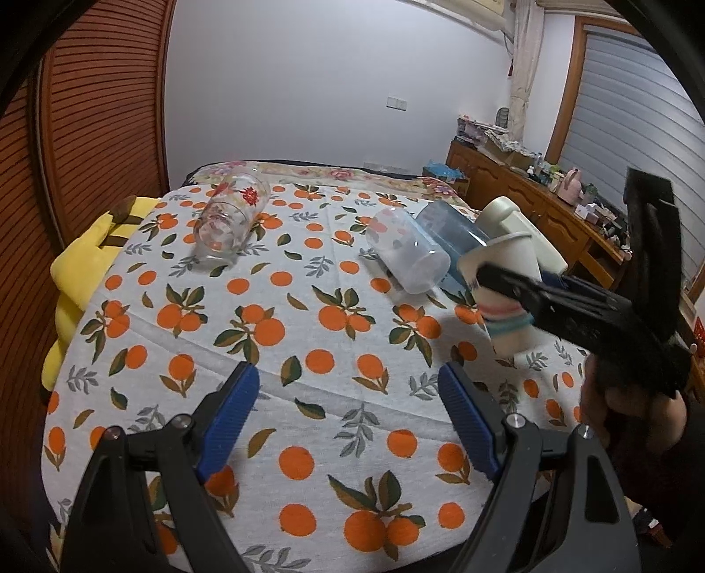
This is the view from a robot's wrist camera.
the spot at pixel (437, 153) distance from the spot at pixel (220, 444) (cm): 254.2
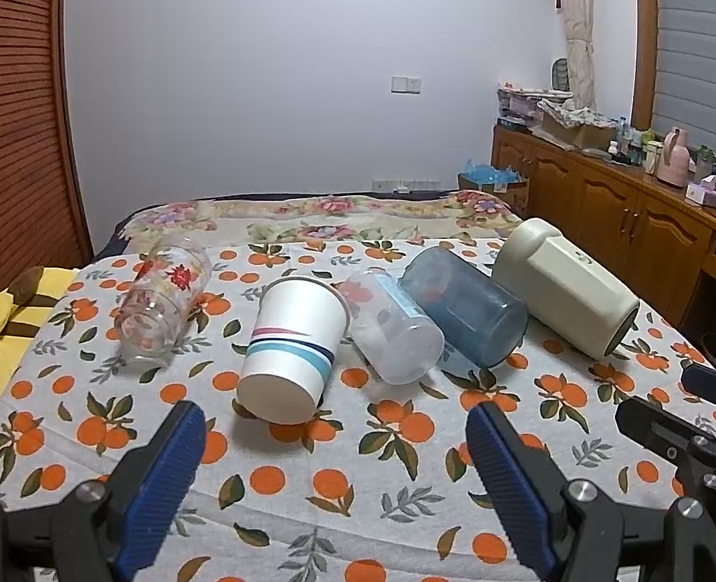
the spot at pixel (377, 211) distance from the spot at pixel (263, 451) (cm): 124.2
